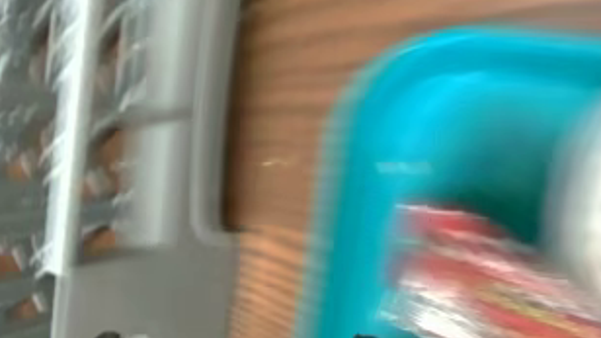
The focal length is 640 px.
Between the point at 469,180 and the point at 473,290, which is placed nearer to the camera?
the point at 473,290

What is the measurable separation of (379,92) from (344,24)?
37mm

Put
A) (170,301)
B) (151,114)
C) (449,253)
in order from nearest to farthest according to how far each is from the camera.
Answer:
1. (449,253)
2. (151,114)
3. (170,301)

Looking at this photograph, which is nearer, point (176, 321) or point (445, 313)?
point (445, 313)

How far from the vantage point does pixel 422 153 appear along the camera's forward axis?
25.3cm

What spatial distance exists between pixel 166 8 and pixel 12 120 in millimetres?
162

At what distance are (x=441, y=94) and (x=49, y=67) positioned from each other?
0.206 metres

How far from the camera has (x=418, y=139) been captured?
25.3cm

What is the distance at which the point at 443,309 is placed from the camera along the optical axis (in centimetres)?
24.0

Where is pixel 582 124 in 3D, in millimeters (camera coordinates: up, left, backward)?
(16, -96, -227)

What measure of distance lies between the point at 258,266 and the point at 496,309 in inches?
4.51

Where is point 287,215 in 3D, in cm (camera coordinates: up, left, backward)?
(-2.1, 0.6, -28.4)

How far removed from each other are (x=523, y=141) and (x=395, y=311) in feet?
0.269

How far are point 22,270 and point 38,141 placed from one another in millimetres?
73

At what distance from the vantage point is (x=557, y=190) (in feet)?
0.761

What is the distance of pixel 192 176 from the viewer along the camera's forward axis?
10.05 inches

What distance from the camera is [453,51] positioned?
0.775ft

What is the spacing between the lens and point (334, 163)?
0.257 m

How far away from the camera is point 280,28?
0.921ft

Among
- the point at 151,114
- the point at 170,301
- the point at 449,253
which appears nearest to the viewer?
the point at 449,253

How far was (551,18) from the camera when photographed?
0.766 ft

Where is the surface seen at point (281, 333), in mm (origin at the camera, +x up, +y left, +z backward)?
(-73, 9, -289)

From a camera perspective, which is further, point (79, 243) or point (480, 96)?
point (480, 96)
